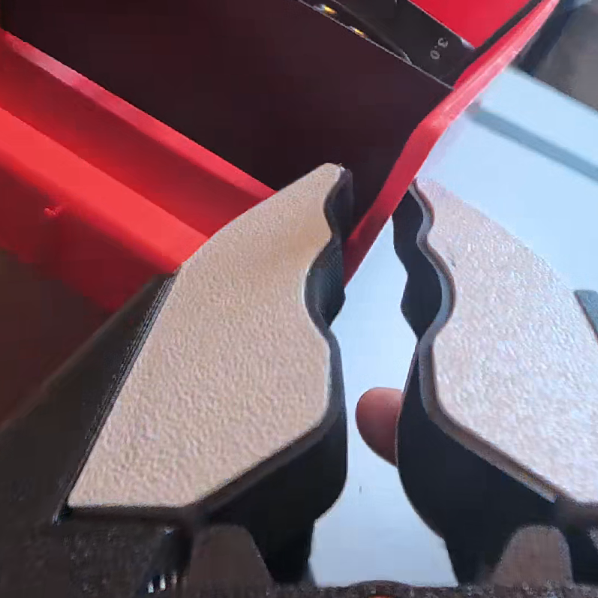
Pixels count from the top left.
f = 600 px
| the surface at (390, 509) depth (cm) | 27.9 |
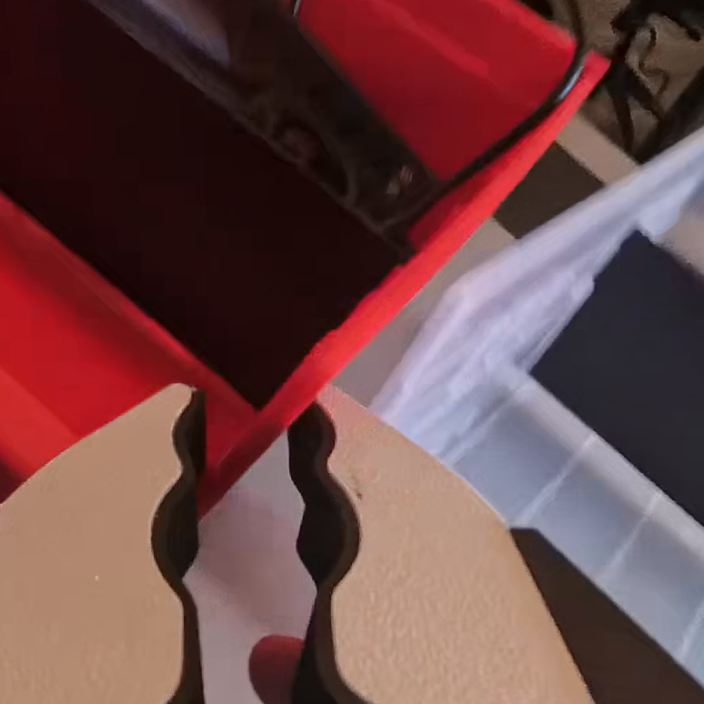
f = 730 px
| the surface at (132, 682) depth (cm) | 6.7 |
